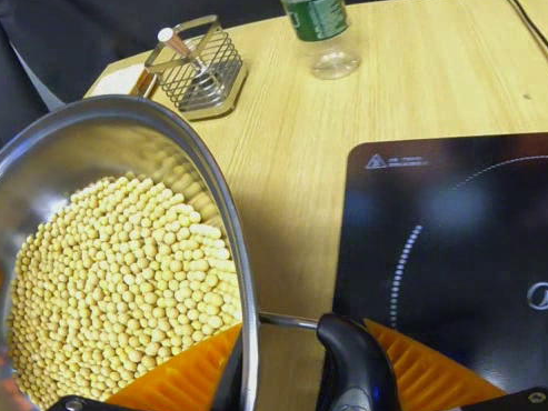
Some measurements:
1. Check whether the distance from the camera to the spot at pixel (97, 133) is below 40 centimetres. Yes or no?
Yes
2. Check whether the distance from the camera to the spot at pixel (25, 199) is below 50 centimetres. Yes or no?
Yes
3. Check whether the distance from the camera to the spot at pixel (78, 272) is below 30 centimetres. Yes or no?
Yes
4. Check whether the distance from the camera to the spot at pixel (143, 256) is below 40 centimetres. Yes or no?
Yes
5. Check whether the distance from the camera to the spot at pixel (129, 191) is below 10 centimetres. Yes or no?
No
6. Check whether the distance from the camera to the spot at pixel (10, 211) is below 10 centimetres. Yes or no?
No
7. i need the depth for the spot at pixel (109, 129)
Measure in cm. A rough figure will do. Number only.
19
